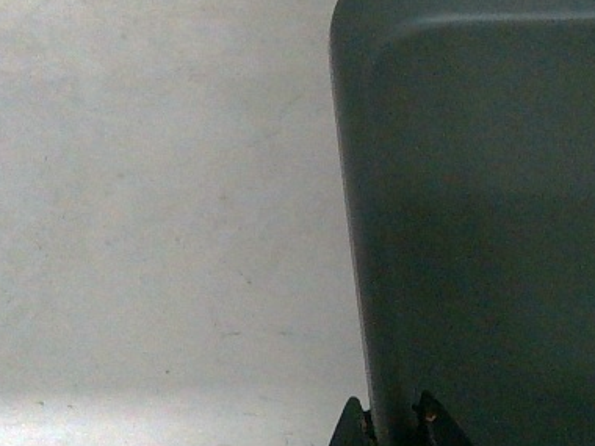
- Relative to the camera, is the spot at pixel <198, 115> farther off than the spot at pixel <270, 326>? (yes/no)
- yes
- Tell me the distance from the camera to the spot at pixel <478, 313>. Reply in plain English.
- It's 116 mm away.
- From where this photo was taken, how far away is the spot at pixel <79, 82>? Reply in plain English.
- Approximately 275 mm.
